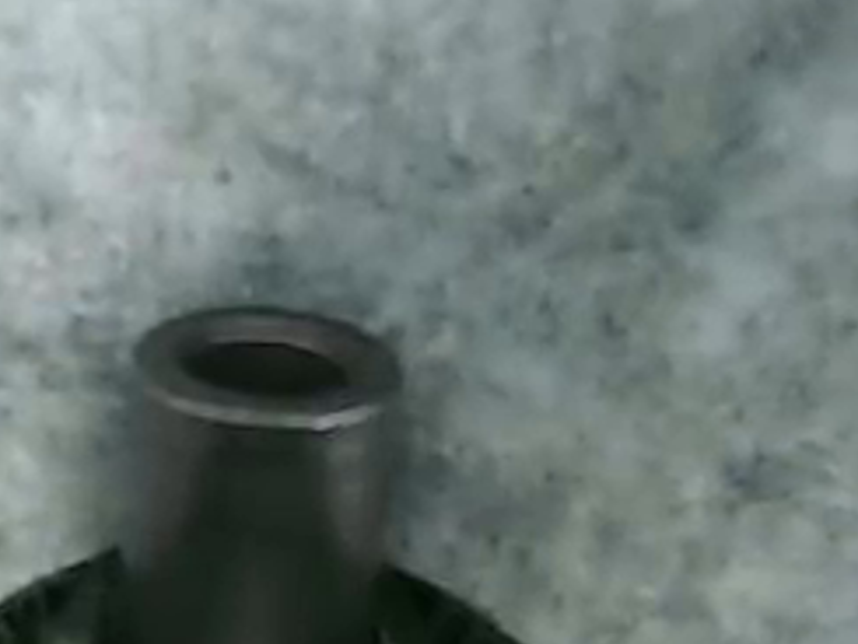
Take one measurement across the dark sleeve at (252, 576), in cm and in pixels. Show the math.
True span ≈ 1.7 cm
Edges: (125, 566), (376, 586)
Apparent span = √((376 - 125)² + (586 - 566)²) = 252 px
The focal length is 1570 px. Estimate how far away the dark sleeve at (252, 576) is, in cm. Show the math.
Depth = focal length × true span / apparent span = 1570 × 1.7 / 252 = 10.6 cm
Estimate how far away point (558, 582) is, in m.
0.120
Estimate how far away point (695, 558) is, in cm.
11.9
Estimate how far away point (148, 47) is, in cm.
10.5
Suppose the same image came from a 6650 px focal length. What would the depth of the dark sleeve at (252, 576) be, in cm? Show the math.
Depth = focal length × true span / apparent span = 6650 × 1.7 / 252 = 44.9 cm
